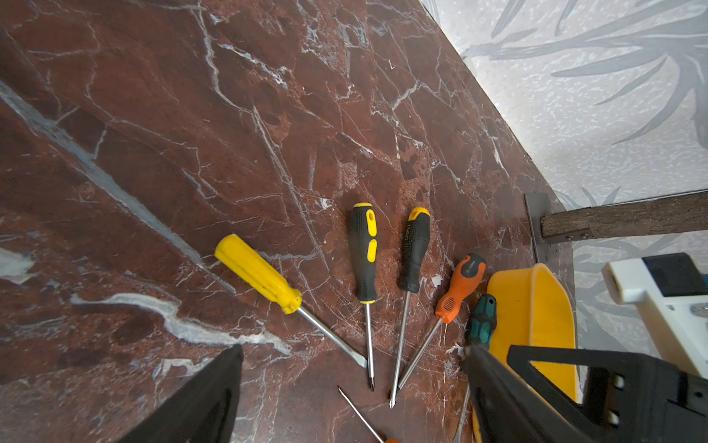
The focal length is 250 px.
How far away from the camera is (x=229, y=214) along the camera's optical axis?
0.17 meters

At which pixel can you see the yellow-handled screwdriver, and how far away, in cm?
(258, 274), 16.4 cm

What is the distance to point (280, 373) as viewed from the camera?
18.0cm

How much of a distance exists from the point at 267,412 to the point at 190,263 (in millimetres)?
109

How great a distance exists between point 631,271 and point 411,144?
22.7 centimetres

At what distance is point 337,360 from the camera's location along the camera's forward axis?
0.21 meters

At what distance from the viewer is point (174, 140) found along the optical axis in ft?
0.53

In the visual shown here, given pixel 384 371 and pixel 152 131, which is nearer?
pixel 152 131

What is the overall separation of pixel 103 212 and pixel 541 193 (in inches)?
28.73

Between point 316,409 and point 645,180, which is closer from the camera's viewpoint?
point 316,409

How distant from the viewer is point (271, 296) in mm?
171

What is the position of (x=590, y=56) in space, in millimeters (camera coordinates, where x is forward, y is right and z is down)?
(417, 402, -258)

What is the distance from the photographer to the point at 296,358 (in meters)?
0.19

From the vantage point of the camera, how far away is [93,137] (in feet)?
0.46

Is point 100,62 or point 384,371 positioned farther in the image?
point 384,371

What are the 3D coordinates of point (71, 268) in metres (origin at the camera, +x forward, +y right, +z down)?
(0.127, -0.143, 0.023)

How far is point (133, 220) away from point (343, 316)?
0.529 feet

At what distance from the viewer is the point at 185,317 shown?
0.15 m
